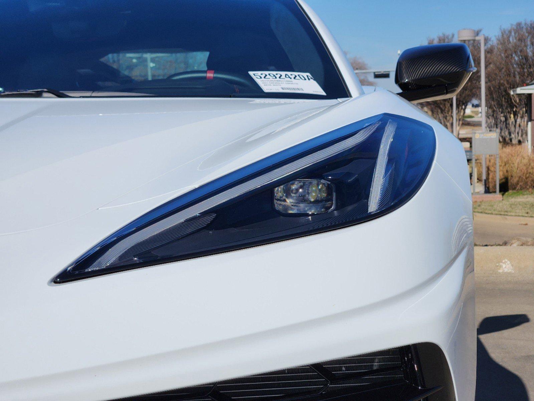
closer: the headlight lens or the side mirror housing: the headlight lens
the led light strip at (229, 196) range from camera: 1.4 m
